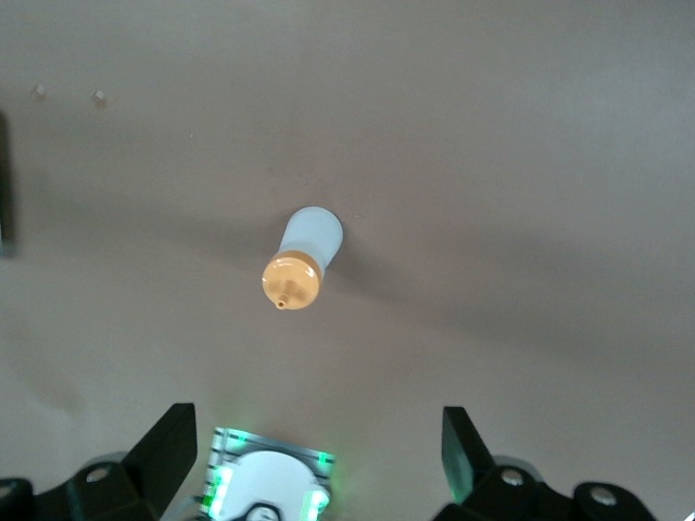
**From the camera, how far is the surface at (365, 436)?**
Approximately 65.0cm.

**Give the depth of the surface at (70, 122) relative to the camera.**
Approximately 50.2cm.

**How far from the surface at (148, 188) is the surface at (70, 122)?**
Approximately 11.6cm.

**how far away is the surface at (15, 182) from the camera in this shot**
Approximately 53.4cm.

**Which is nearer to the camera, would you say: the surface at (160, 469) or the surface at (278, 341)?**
The surface at (160, 469).

